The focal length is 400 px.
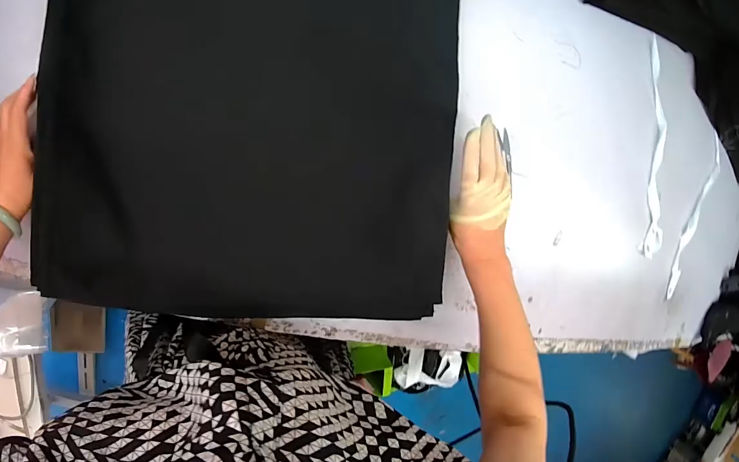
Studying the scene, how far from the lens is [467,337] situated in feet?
2.03

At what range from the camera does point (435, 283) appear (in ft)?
1.61

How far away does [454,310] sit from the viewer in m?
0.60

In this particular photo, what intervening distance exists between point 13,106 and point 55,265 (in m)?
0.19

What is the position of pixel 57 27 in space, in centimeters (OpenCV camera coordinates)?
(-31.7, -22.2, 28.2)

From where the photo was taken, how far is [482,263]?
45.4 centimetres

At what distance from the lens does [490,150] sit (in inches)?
17.48

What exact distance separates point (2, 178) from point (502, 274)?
1.891 ft

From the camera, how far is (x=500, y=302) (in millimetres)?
434

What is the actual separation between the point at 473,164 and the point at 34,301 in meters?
0.66

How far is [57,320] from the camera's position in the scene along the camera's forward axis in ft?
3.40

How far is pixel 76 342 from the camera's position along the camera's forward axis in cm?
112.4

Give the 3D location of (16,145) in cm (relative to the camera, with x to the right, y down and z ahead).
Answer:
(-34.8, -8.8, 27.4)

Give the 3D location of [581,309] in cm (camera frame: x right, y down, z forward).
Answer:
(43.8, 15.4, 71.1)

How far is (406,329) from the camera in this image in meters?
0.58

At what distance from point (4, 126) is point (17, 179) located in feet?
0.20
